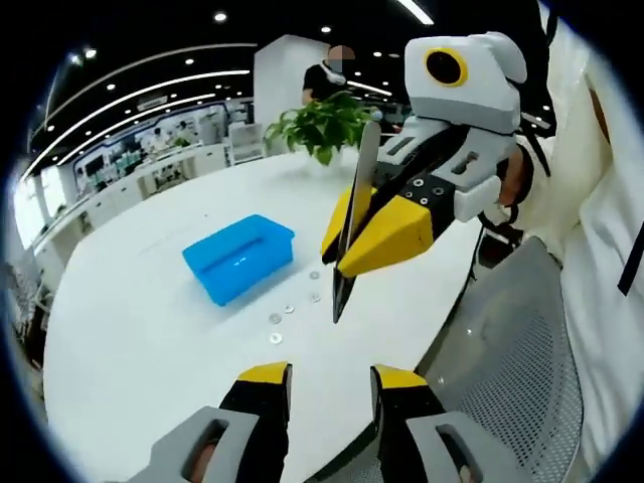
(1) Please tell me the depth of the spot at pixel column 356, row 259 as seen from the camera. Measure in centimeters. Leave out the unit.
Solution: 9.4
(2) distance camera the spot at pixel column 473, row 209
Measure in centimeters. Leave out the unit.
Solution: 9.0
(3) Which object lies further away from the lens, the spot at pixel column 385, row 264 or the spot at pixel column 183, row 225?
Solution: spot at pixel column 183, row 225
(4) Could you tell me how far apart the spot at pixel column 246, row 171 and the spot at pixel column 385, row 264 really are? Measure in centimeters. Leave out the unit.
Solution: 95.7
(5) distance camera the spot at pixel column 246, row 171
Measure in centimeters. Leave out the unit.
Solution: 84.6
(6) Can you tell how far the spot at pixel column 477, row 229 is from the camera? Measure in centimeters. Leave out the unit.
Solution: 49.6
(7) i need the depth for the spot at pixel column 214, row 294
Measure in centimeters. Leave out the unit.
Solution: 25.4
